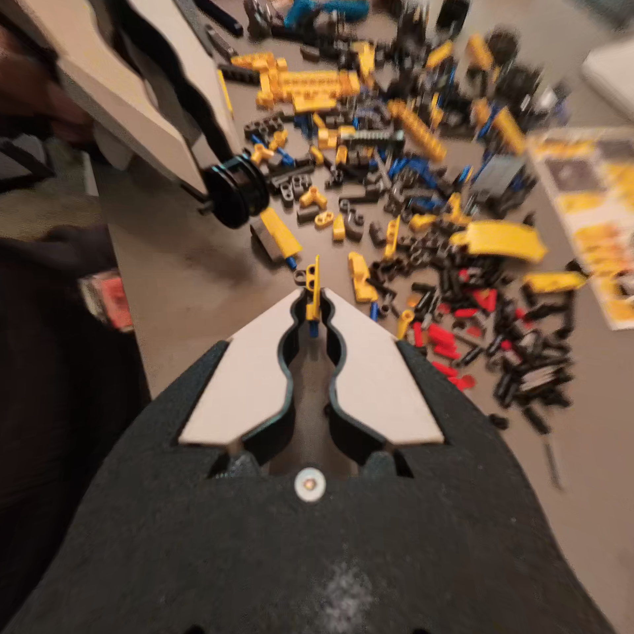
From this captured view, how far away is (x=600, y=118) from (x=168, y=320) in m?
0.43

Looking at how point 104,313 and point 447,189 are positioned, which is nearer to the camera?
point 447,189

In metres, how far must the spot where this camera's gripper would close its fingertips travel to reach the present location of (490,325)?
0.12

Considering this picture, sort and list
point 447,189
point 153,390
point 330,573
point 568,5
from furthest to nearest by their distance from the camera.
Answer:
point 568,5
point 447,189
point 153,390
point 330,573

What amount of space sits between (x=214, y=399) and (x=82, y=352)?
0.21m

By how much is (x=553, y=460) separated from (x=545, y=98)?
0.31 meters

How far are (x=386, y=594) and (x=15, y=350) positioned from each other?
25.0cm

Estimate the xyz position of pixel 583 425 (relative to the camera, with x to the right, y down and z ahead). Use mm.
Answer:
(165, 67, 164)

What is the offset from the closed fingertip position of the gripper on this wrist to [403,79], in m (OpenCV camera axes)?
(0.074, -0.189, 0.075)

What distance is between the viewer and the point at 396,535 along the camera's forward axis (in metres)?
0.05

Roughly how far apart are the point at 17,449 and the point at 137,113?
0.19m

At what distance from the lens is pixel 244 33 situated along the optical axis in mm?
267

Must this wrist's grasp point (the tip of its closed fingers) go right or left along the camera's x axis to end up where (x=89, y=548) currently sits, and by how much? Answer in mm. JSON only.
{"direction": "left", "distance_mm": 40}

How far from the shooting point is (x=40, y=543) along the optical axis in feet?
0.50

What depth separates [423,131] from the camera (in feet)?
0.75

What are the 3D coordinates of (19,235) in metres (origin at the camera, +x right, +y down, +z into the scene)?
(-1.049, -0.287, 0.939)

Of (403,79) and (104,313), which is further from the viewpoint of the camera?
(104,313)

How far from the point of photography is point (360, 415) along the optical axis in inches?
2.75

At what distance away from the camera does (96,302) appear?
0.872 ft

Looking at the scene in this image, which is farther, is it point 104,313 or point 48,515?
point 104,313

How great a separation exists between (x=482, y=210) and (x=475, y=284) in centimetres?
7.4

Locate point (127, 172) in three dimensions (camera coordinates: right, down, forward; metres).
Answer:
(-0.144, -0.110, 0.201)

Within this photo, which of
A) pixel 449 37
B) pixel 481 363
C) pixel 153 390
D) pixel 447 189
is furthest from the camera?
pixel 449 37

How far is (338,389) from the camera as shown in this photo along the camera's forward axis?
7.7cm

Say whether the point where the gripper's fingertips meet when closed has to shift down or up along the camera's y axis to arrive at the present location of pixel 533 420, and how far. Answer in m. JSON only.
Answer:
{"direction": "down", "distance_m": 0.076}

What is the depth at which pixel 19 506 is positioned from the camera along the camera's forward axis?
0.479 feet

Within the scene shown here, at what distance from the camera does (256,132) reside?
217 millimetres
